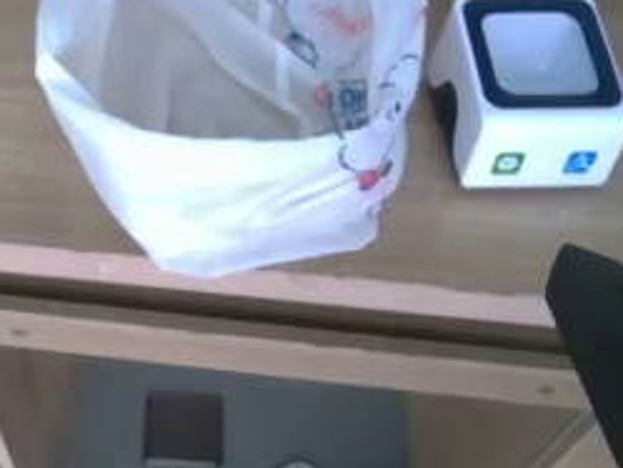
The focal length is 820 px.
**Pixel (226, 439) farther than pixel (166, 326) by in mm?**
582 millimeters

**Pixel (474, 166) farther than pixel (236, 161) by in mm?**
129 millimeters

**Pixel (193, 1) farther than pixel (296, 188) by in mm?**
179 millimeters

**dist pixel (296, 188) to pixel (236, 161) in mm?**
39 millimeters

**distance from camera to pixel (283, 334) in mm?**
561 millimeters

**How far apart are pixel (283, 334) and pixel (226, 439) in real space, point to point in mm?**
620 millimeters

